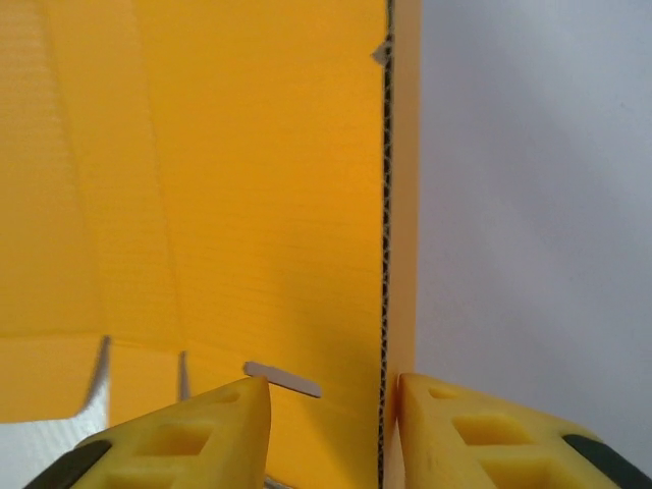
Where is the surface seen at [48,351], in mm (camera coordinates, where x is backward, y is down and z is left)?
(-183, 50, 130)

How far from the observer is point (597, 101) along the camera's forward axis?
0.236m

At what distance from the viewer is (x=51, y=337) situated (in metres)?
0.185

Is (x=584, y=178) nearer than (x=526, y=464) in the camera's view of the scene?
No

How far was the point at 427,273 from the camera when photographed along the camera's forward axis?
0.660 ft

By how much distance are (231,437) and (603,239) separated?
22.1cm

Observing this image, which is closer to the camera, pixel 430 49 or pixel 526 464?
pixel 526 464

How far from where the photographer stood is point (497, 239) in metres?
0.208

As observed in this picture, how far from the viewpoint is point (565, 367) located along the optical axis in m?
0.191

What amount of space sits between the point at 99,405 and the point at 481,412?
0.572 ft

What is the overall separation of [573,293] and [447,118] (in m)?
0.116

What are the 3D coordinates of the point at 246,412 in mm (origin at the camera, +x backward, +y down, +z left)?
(-74, 31, 15)

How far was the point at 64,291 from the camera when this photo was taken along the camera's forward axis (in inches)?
7.23

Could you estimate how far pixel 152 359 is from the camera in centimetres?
18.3

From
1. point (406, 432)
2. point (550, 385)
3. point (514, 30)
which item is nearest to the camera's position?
point (406, 432)

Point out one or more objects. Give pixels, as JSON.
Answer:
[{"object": "paper box", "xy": [254, 183]}]

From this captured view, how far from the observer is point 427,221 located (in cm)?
21.0

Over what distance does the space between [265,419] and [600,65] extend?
11.10 inches
